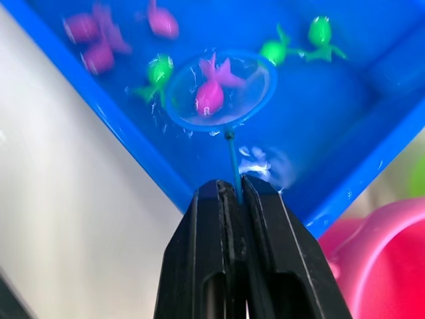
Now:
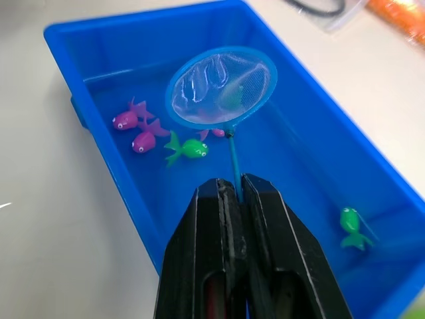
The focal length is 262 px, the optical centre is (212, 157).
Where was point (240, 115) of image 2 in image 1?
moved
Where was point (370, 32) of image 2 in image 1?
out of view
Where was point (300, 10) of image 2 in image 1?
out of view
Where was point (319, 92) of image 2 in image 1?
out of view
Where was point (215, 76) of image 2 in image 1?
out of view
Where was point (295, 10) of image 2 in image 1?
out of view
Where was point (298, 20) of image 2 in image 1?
out of view
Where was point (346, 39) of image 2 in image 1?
out of view
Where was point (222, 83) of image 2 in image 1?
out of view
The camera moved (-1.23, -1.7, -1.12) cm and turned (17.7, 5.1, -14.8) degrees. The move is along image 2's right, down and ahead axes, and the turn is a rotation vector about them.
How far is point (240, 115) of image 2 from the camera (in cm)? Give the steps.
Same point in image 1: it moved, so can't triangulate
Depth by eye ≈ 16.6 cm
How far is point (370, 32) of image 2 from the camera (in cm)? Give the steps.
Same point in image 1: out of view, so can't triangulate
Depth by eye ≈ 44.3 cm
